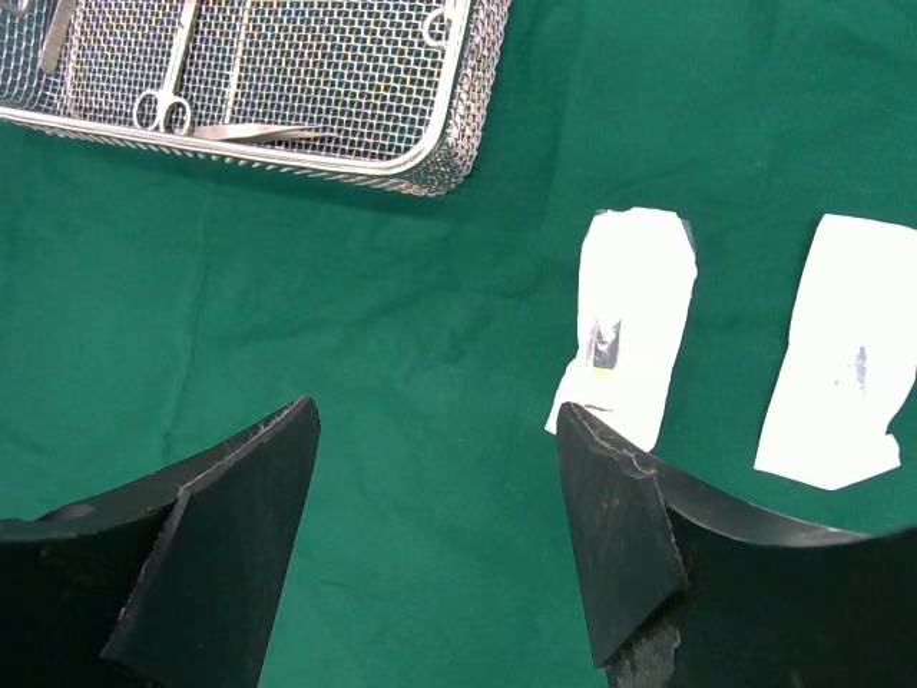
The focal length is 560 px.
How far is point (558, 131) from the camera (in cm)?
28.1
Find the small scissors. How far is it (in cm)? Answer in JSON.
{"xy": [166, 101], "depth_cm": 36.2}
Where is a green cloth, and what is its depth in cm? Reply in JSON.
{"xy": [182, 294], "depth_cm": 36.7}
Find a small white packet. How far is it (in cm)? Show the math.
Position in the image: (638, 268)
Opposite edges: (578, 315), (681, 336)
Size in the image = √((681 - 578)² + (336 - 315)²) = 105 px
Physical size ≈ 4.8 cm
Distance = focal length · physical size / size in the image = 560 · 4.8 / 105 = 25.6 cm
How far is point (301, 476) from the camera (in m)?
0.136
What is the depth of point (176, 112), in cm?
36.4
